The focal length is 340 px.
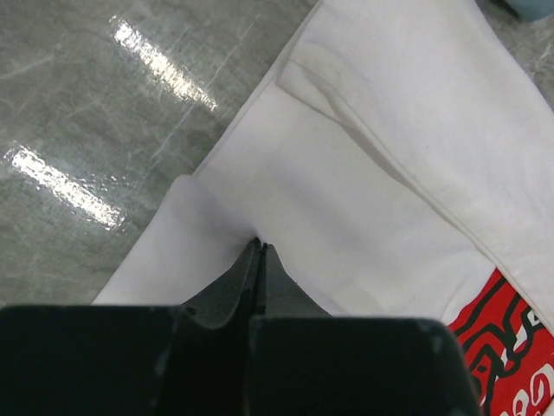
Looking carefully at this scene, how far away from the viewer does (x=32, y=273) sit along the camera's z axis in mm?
168

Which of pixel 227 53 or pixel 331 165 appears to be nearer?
pixel 227 53

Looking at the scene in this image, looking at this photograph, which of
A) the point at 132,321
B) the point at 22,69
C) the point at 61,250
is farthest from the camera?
the point at 61,250

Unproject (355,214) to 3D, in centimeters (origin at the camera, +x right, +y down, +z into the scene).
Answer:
(4.9, 0.3, 20.8)

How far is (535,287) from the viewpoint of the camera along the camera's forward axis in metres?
0.257

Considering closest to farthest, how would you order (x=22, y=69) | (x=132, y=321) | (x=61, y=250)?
1. (x=132, y=321)
2. (x=22, y=69)
3. (x=61, y=250)

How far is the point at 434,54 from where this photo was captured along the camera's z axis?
19.6cm

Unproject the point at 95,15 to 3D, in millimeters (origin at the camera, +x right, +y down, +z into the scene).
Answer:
(-80, -87, 149)

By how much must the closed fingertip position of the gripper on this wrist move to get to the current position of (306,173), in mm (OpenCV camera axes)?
(24, -38, 44)

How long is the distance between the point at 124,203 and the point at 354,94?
0.131m

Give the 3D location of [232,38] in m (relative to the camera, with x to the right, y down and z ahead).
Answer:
(-0.021, -0.085, 0.166)

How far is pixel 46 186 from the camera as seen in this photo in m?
0.160

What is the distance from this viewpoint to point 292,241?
201mm

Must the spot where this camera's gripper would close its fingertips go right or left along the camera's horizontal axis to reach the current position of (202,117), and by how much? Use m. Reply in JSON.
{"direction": "left", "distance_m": 0.031}

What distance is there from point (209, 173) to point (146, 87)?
0.051 metres

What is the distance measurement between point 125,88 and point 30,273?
0.339ft

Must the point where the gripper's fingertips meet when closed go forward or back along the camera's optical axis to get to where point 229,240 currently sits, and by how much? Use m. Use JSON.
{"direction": "forward", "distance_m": 0.040}

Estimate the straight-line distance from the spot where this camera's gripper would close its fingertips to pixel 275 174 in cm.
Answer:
5.4

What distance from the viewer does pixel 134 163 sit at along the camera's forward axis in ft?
0.552

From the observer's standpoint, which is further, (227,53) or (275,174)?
(275,174)

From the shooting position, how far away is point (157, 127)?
16.7 cm

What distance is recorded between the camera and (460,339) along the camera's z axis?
0.258 meters

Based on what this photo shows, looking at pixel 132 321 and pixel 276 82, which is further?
pixel 276 82

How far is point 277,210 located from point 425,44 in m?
0.128

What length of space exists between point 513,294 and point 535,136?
0.121m

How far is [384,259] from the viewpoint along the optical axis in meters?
0.222

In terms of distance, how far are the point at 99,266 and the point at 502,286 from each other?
11.03 inches
